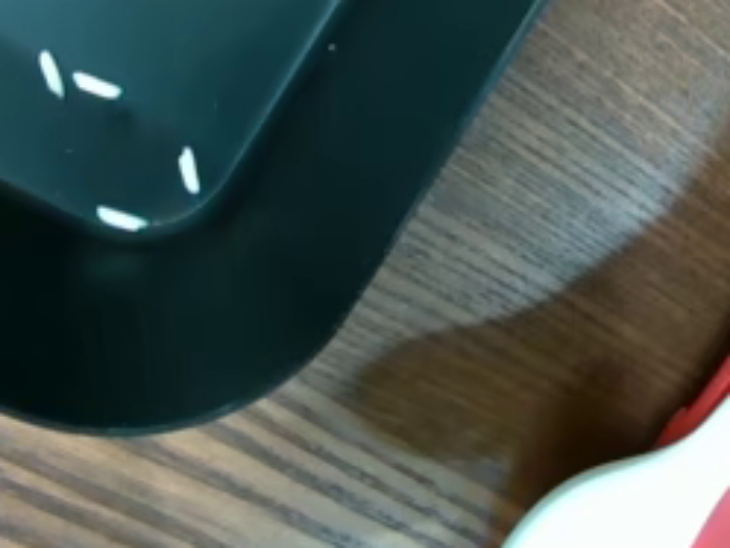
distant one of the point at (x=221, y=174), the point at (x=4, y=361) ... The point at (x=221, y=174).
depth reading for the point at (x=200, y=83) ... 13.9 centimeters.
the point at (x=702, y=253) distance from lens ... 16.9 centimeters.
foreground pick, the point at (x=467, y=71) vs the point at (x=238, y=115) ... The point at (x=467, y=71).
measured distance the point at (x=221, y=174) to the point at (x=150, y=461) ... 4.9 centimeters.
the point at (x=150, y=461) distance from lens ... 16.0 centimeters.
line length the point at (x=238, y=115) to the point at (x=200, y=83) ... 0.7 centimeters.
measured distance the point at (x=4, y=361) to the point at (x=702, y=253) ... 11.7 centimeters.
